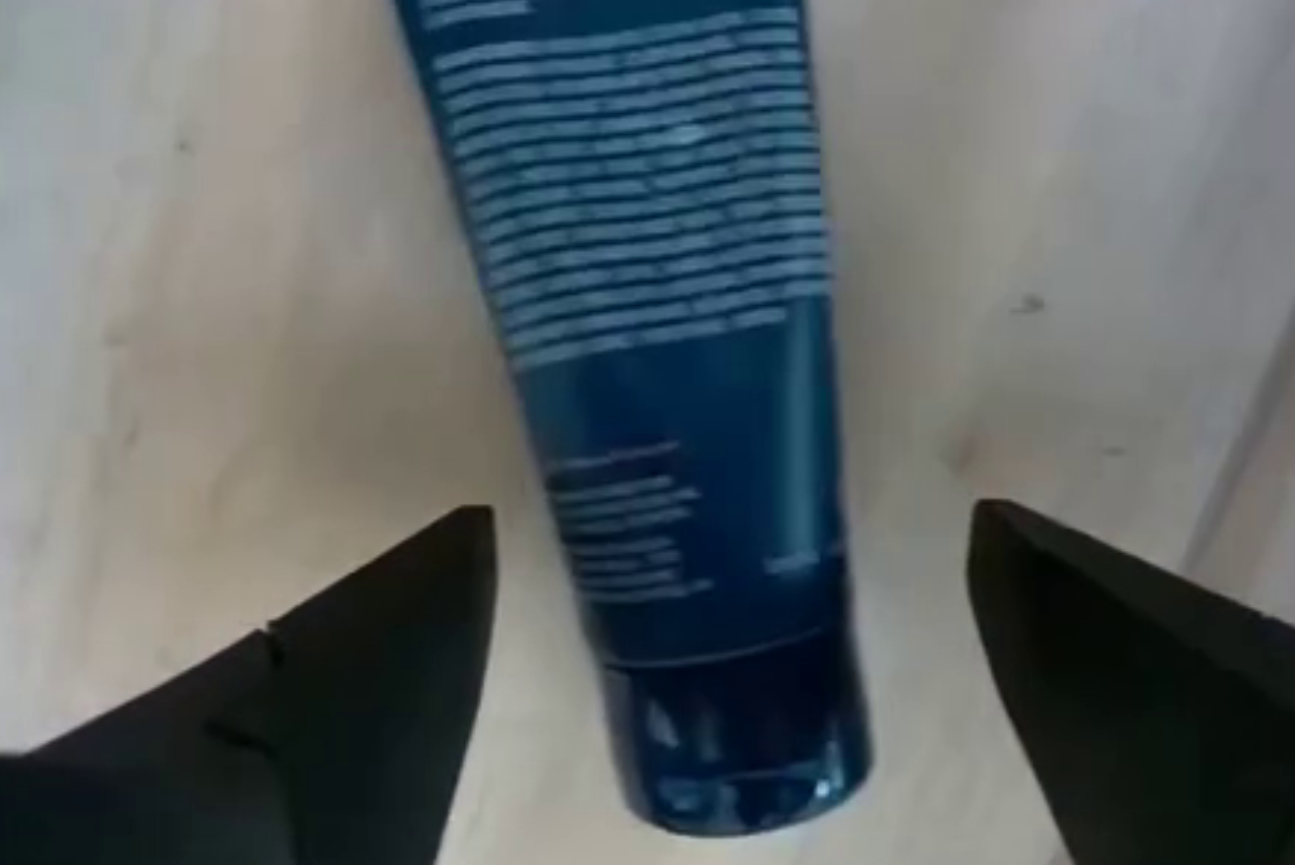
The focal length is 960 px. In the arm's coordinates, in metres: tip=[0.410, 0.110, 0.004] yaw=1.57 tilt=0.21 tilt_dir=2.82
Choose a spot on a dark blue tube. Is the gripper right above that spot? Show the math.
Dark blue tube: pixel (665, 311)
Spot straight below the gripper: (757, 559)
Offset right in the picture: about -0.011 m
Offset up in the picture: about 0.029 m
Picture right, in the arm's axes = (cos(yaw), sin(yaw)) = (cos(1.57), sin(1.57)) = (0.001, 1.000)
Picture up, in the arm's axes = (-sin(yaw), cos(yaw)) = (-1.000, 0.001)
Move = offset right * picture right + offset up * picture up = -0.011 * (0.001, 1.000) + 0.029 * (-1.000, 0.001) = (-0.029, -0.011) m
Target = tip + move = (0.410, 0.110) + (-0.029, -0.011) = (0.381, 0.099) m
Length of the move = sqrt((-0.029)^2 + (-0.011)^2) = 0.031 m
Lined up (within 0.02 m)? 0.031 >= 0.02, so no
